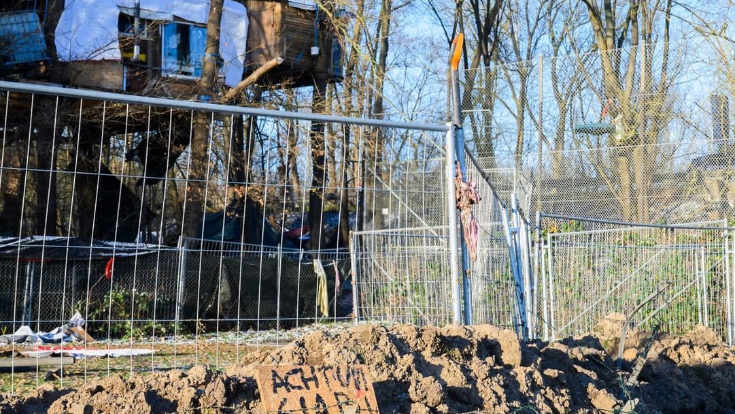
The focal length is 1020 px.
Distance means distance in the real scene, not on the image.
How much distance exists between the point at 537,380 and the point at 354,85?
16924mm

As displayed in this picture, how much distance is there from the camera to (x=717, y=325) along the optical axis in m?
15.0

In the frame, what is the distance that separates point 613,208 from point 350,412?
1294cm

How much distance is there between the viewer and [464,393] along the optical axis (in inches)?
223

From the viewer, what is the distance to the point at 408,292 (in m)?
9.03

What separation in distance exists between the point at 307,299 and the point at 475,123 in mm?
9341

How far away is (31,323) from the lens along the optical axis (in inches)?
421

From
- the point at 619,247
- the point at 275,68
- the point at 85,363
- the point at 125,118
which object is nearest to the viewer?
the point at 85,363

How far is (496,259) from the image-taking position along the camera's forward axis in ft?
30.4

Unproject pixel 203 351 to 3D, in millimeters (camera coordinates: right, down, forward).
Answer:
(-1199, 1051, 7482)

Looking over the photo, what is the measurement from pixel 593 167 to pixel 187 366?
11.6 m

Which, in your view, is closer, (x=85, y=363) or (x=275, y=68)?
(x=85, y=363)

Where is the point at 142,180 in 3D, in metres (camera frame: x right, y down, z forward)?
(-1.91, -0.22, 8.66)

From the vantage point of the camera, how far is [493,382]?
19.2 ft

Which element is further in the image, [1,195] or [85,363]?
[1,195]

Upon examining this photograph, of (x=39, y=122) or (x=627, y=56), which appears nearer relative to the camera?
(x=39, y=122)

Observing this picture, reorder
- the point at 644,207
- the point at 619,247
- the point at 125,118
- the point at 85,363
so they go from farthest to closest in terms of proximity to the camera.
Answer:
the point at 644,207, the point at 619,247, the point at 125,118, the point at 85,363

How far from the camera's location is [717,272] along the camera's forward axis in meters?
15.0

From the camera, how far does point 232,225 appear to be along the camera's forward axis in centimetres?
1040

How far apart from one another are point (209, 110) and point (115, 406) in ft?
7.13

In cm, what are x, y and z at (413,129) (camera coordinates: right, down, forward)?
(31, -53, 697)

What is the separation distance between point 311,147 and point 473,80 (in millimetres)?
10185

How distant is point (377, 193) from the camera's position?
40.4 feet
